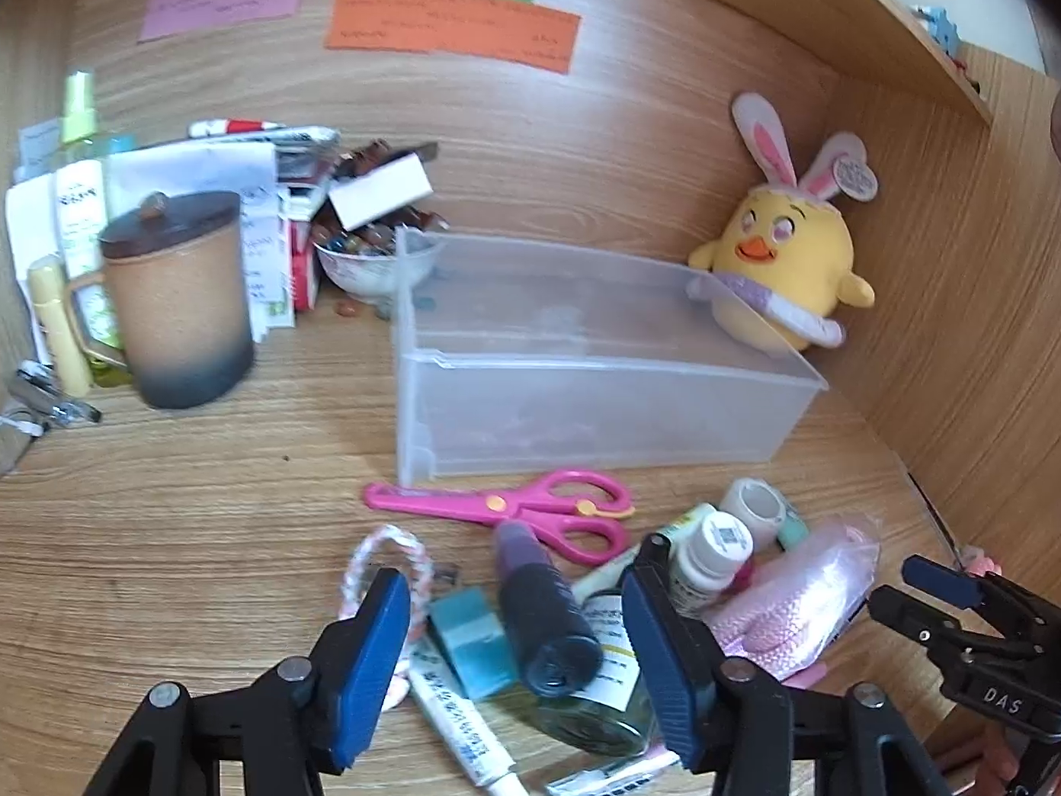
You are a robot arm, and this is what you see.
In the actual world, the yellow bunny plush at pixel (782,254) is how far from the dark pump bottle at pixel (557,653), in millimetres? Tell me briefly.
About 407 millimeters apart.
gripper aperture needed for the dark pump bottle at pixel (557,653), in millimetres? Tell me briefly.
I'd estimate 24 millimeters.
